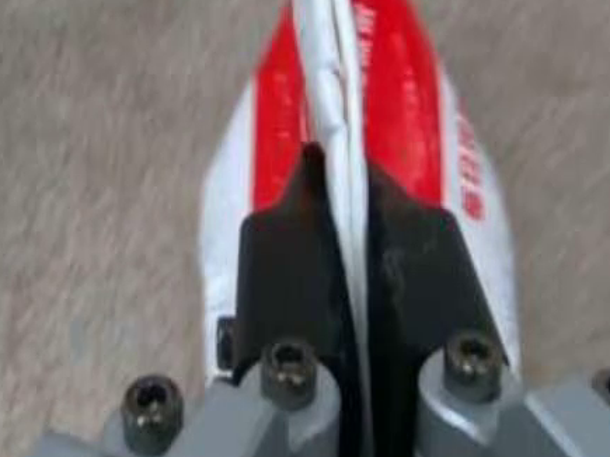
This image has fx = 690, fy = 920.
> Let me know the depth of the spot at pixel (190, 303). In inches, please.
8.2 inches
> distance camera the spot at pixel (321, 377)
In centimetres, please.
9.4 centimetres
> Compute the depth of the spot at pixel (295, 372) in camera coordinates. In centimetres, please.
9.1 centimetres
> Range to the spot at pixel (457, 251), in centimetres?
11.0 centimetres
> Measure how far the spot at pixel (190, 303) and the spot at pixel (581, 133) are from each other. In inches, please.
5.0 inches
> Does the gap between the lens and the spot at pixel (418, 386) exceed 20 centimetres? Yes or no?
no
